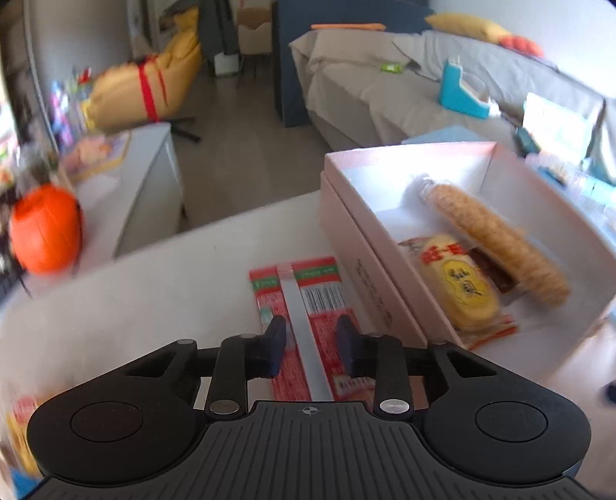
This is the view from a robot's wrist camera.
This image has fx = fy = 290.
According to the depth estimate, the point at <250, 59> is 2811 mm from the camera.
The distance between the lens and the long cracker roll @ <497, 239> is 182 mm.
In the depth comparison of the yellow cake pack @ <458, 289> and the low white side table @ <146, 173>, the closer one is the yellow cake pack.
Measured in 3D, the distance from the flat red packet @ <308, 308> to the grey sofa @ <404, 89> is 995 mm.
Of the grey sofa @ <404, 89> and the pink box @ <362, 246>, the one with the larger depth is the grey sofa.
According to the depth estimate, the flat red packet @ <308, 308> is 178 mm from the camera.
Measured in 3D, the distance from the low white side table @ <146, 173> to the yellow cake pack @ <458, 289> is 669 mm.
